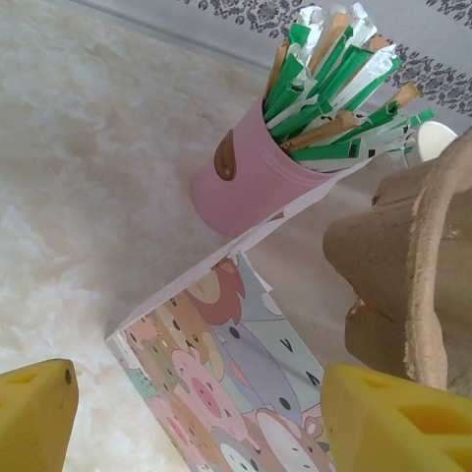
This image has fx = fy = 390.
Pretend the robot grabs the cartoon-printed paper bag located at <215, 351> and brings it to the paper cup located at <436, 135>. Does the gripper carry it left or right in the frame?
right
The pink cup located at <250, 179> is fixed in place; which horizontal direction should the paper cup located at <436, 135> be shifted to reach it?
left
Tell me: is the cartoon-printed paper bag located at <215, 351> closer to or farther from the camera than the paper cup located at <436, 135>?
closer
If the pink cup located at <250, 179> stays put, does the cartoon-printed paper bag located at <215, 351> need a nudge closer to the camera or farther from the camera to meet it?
farther
